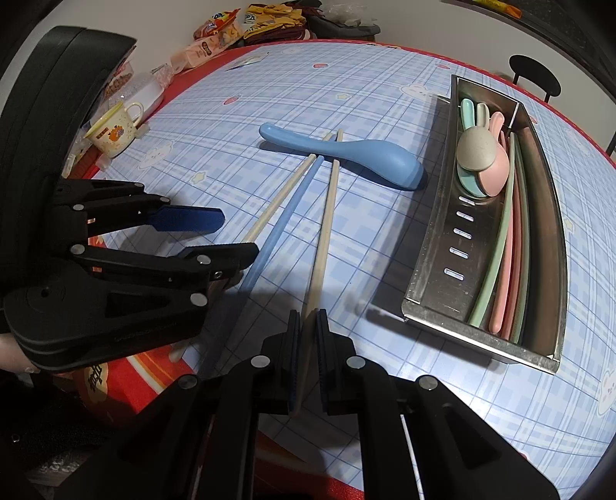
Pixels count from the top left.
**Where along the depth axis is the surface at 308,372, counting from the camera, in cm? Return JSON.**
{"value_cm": 11.9}

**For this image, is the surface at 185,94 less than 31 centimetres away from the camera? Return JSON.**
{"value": false}

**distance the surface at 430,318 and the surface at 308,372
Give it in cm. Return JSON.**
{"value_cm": 7.2}

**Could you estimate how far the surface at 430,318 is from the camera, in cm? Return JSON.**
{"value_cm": 8.3}

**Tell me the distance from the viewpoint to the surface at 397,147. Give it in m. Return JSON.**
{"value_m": 0.155}

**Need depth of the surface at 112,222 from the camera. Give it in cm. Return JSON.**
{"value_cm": 10.6}

